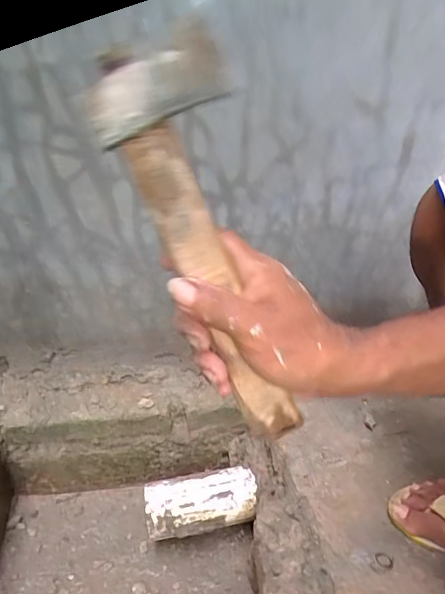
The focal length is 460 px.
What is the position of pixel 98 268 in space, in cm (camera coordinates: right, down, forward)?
(-20.0, -4.7, 73.7)

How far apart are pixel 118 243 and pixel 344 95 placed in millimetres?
411

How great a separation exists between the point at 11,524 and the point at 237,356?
2.379ft

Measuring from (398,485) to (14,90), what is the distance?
0.737 metres

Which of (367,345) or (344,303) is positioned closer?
(367,345)

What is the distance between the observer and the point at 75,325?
793mm

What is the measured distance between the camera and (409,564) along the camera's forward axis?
1.806 ft

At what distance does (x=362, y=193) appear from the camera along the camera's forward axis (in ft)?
2.500

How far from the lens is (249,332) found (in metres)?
0.269

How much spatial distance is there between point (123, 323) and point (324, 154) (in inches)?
17.46

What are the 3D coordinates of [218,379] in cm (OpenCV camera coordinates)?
(-0.3, 5.3, 29.4)

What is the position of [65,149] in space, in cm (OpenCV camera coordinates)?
(-21.2, -20.0, 61.5)

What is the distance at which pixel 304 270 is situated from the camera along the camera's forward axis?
2.660 ft

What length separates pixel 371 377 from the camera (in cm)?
28.8

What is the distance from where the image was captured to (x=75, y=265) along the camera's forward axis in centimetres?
72.5

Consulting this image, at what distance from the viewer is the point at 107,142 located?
25.8 centimetres

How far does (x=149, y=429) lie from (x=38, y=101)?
0.555 metres

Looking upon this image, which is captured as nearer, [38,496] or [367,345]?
[367,345]

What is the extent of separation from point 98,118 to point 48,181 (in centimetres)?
42.5

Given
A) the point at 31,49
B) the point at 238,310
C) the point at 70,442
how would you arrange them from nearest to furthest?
the point at 238,310
the point at 31,49
the point at 70,442

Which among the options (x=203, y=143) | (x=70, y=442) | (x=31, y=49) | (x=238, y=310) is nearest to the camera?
(x=238, y=310)

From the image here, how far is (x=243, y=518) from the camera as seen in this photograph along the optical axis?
753 mm

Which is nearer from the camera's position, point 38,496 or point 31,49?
point 31,49
